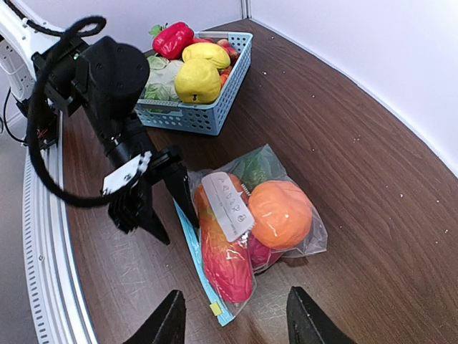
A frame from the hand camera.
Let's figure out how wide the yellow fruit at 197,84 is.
Looks like 2.8 inches.
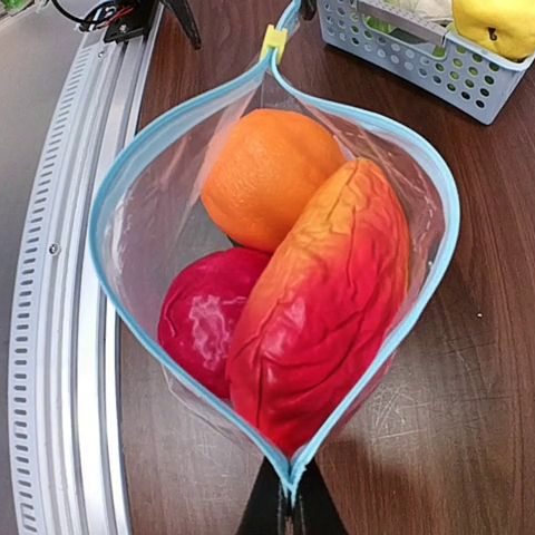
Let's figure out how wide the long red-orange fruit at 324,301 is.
Looks like 1.6 inches.
